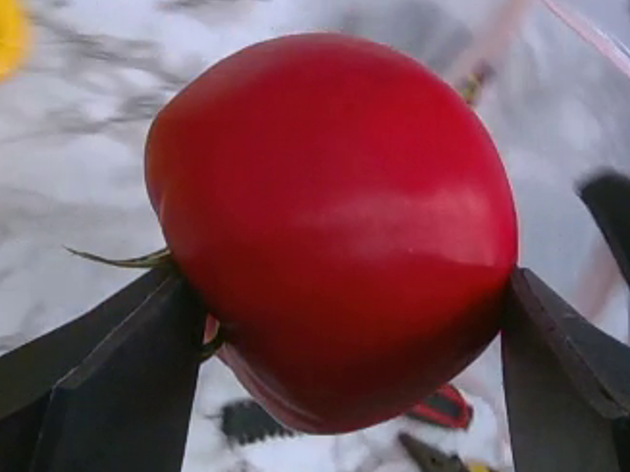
**Question:** width check, the glossy round red toy fruit @ <328, 189> vs 0.11 meters: is it wider
(Y/N)
**Answer:** N

**Question:** Where along the depth axis is the glossy round red toy fruit @ <328, 189>, counting from the camera?
**Answer:** roughly 0.119 meters

